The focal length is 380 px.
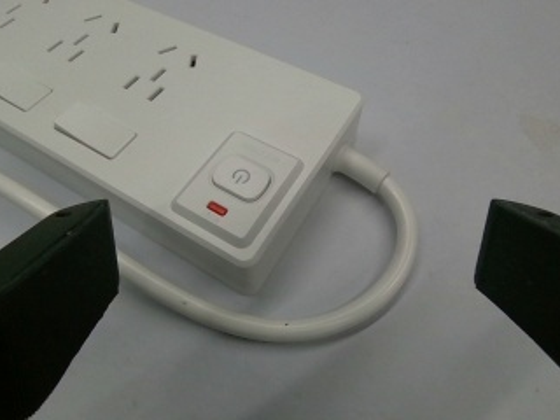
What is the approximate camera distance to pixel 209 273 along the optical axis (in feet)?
0.434

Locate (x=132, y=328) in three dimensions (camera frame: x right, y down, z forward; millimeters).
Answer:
(-49, 39, 123)

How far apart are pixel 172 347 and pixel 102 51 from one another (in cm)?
12.4

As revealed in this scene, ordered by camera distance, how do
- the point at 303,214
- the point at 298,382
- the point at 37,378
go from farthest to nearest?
the point at 303,214 → the point at 298,382 → the point at 37,378

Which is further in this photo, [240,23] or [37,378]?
[240,23]

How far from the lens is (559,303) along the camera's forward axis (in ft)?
0.245

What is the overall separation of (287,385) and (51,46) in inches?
6.54

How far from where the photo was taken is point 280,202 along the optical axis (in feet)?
0.398

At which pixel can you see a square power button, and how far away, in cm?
[242, 179], 12.2 cm

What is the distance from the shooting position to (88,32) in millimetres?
165

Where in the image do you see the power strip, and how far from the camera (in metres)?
[154, 112], 0.140 metres

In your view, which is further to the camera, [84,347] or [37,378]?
[84,347]

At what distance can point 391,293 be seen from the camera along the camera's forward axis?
0.125m

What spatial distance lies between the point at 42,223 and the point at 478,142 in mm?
167

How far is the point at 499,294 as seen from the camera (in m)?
0.087

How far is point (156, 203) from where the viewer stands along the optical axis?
0.120m

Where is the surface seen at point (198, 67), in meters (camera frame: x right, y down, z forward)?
(-0.033, -0.058, 0.153)

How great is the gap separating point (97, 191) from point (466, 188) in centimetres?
14.2

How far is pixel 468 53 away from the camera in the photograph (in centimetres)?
20.1
